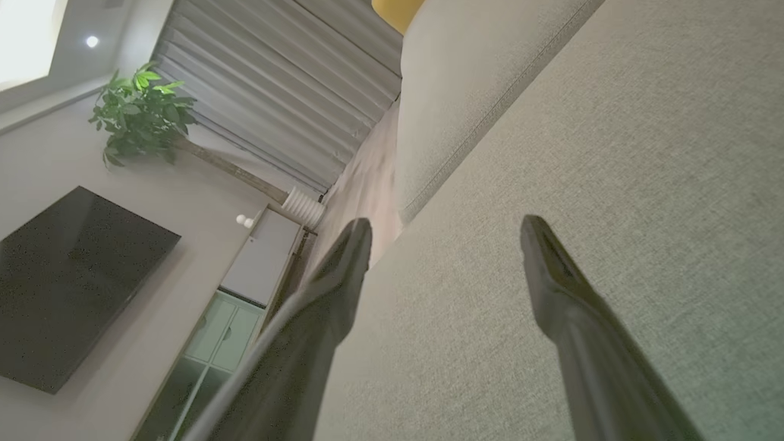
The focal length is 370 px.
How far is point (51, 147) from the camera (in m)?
2.58
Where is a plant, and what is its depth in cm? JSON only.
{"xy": [140, 115], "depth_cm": 286.0}
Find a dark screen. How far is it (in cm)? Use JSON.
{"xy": [53, 290], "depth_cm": 195.6}
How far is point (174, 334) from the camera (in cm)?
226.0
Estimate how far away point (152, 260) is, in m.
2.43
